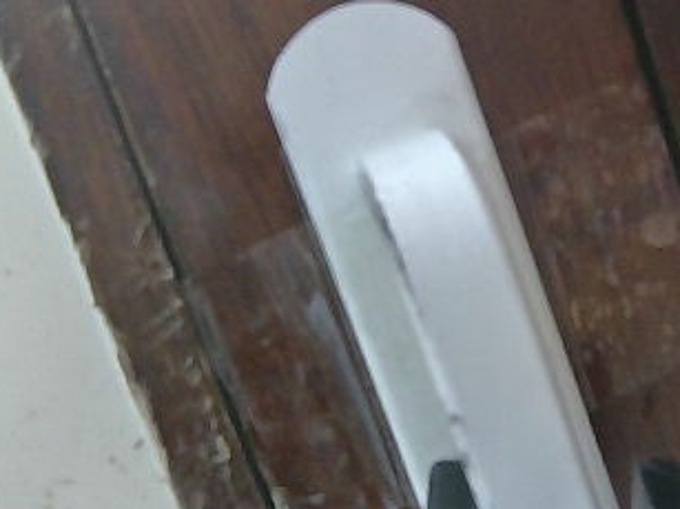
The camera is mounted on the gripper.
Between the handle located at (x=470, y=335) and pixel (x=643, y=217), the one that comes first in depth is the handle located at (x=470, y=335).
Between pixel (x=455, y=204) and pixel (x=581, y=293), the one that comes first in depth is pixel (x=455, y=204).
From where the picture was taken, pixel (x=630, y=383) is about 164 millimeters away.
